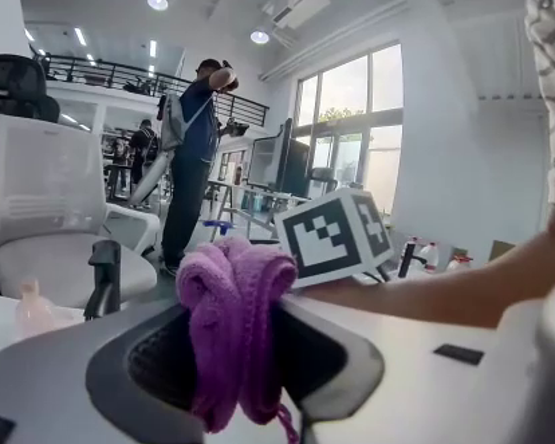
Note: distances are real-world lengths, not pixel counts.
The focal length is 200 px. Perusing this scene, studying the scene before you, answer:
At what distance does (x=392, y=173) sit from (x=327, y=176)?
2039 millimetres

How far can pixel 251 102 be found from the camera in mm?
5519

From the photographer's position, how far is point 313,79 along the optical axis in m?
5.099

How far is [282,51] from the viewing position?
16.245 feet

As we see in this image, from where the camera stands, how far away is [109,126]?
4.102m

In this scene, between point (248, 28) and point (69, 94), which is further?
point (248, 28)

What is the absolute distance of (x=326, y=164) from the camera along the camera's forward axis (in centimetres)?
498.0

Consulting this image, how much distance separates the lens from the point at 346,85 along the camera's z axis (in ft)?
14.290

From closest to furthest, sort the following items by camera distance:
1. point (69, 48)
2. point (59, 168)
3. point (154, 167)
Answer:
point (59, 168) < point (154, 167) < point (69, 48)

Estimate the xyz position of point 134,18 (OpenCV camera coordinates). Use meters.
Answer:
(-3.420, -5.395, 2.870)

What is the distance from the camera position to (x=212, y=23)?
13.100 ft

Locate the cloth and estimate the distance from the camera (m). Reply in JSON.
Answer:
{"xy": [231, 317], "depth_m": 0.091}

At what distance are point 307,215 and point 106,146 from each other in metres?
5.871

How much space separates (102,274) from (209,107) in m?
1.276

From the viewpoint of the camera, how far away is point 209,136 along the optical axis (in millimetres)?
1205

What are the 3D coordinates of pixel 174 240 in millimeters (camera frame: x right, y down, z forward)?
(-695, 143, 1278)

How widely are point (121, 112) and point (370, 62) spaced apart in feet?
20.442

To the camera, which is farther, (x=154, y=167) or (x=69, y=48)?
(x=69, y=48)
